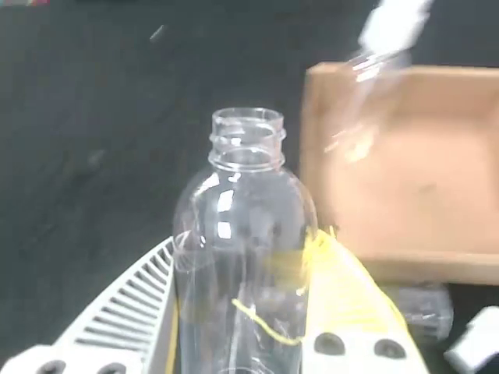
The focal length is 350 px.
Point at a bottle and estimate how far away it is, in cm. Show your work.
Position in the image: (245, 210)
Edges: (174, 240), (304, 240)
Size in the image = 304 − 174 = 130 px
True size ≈ 3.9 cm
Distance = focal length × true size / size in the image = 350 × 3.9 / 130 = 10.5 cm
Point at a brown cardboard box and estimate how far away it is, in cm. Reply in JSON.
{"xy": [413, 208], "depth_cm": 29.2}
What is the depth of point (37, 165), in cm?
33.4
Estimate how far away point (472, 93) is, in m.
0.29
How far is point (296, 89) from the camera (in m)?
0.36
